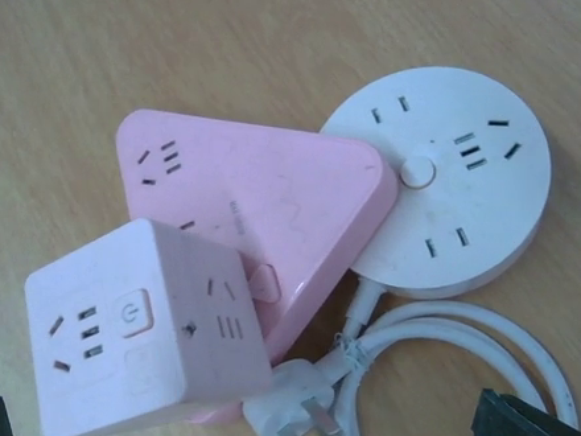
Q: If I stand where the camera is, which way do I move my hand to go from the plug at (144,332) to the white round socket, right or left?
Options: left | right
A: right
Q: To pass between the plug and the white round socket without going around either, which side of the white round socket should the fingers skim past, left or right?
Options: left | right
A: left
